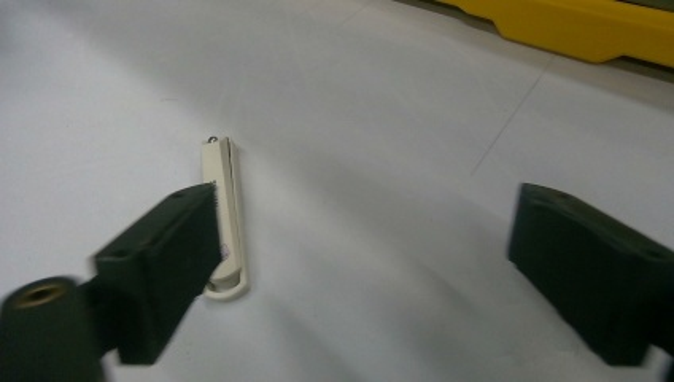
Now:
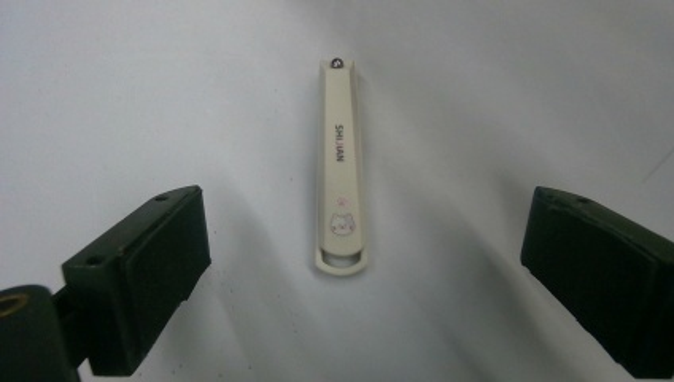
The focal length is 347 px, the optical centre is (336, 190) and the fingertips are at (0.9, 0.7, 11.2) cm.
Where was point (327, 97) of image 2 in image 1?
[204, 164]
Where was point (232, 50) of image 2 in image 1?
[142, 150]
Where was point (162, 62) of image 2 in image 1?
[87, 170]
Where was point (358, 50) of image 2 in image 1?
[239, 132]
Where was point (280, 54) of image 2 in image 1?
[178, 147]
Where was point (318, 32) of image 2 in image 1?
[208, 127]
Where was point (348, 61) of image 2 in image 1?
[221, 136]
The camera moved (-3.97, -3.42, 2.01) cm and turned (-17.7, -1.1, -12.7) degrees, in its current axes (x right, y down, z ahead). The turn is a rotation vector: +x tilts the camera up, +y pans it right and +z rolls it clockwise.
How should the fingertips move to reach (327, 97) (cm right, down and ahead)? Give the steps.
Same point in image 1: (204, 164)
Lens distortion: small
Corrected for the turn = (204, 164) rotated by (17.7, 1.1, 12.7) degrees = (222, 20)
Parallax in x = 222 - 327 = -105 px
Pixels from centre = 222 - 336 = -114 px
Depth = (focal length * move right - pixels from centre * move ahead) / parallax = (347 * (-3.97) - (-114) * 2.01) / (-105) = (-1377.59 - (-229.14)) / (-105) = -1148.45 / (-105) = 10.9 cm
Right of the camera = (x - centre x) * depth / focal length = (327 - 336) * 10.9 / 347 = -0.3 cm
Down from the camera = (y - centre y) * depth / focal length = (97 - 190) * 10.9 / 347 = -2.9 cm
From the fingertips = (right, down, depth) - fingertips = (-0.3, -2.9, 10.9) - (0.9, 0.7, 11.2) = (-1.2, -3.6, -0.3) cm
Is that point where the fingertips would close? no
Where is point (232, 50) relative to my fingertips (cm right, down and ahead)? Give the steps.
Same point in image 1: (142, 150)
Lens distortion: small
Corrected for the turn = (142, 150) rotated by (17.7, 1.1, 12.7) degrees = (157, -12)
Parallax in x = 157 - 232 = -75 px
Pixels from centre = 157 - 336 = -179 px
Depth = (focal length * move right - pixels from centre * move ahead) / parallax = (347 * (-3.97) - (-179) * 2.01) / (-75) = (-1377.59 - (-359.79)) / (-75) = -1017.8 / (-75) = 13.6 cm
Right of the camera = (x - centre x) * depth / focal length = (232 - 336) * 13.6 / 347 = -4.1 cm
Down from the camera = (y - centre y) * depth / focal length = (50 - 190) * 13.6 / 347 = -5.5 cm
From the fingertips = (right, down, depth) - fingertips = (-4.1, -5.5, 13.6) - (0.9, 0.7, 11.2) = (-5.0, -6.2, 2.4) cm
Is that point where the fingertips would close? no
